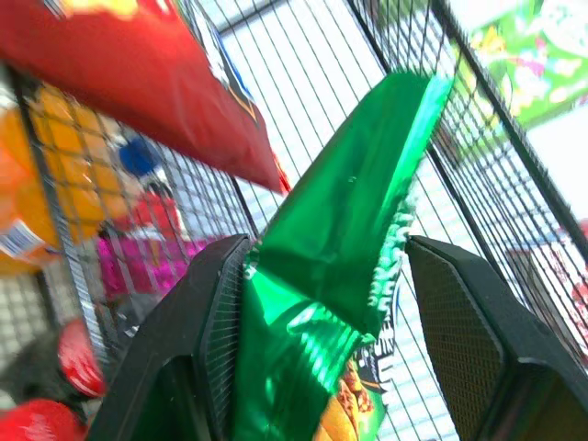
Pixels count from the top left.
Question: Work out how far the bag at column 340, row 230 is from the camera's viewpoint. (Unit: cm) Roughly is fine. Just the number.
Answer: 8

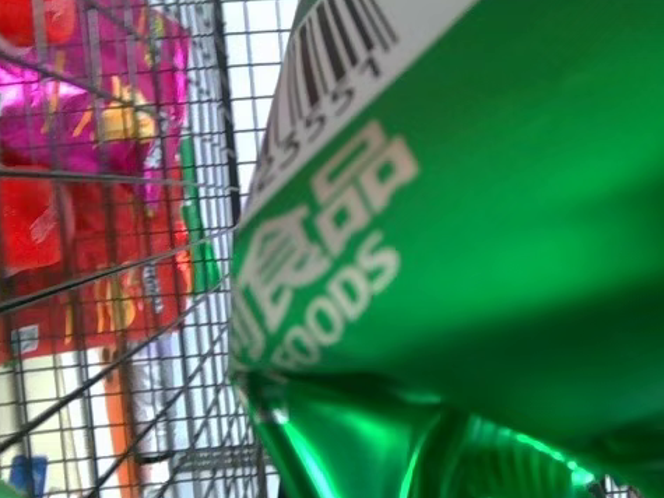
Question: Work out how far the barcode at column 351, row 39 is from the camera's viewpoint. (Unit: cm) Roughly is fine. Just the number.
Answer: 8

